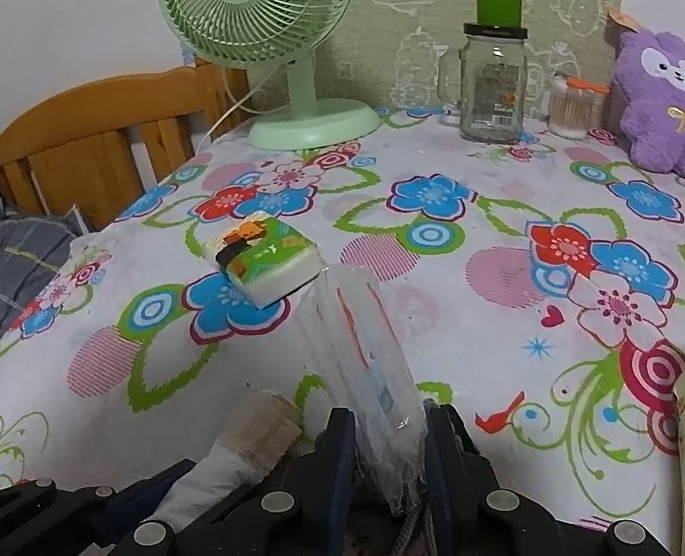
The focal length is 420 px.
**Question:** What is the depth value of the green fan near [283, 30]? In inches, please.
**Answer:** Depth: 14.4 inches.

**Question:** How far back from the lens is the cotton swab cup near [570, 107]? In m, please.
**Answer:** It's roughly 0.437 meters from the lens.

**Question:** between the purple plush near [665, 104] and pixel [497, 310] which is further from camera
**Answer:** The purple plush near [665, 104], I'd say.

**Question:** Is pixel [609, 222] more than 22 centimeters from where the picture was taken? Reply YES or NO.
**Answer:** YES.

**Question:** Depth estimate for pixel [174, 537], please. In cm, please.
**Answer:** About 6.6 centimeters.

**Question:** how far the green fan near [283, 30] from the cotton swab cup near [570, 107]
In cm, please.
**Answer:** It's about 35.2 centimeters.

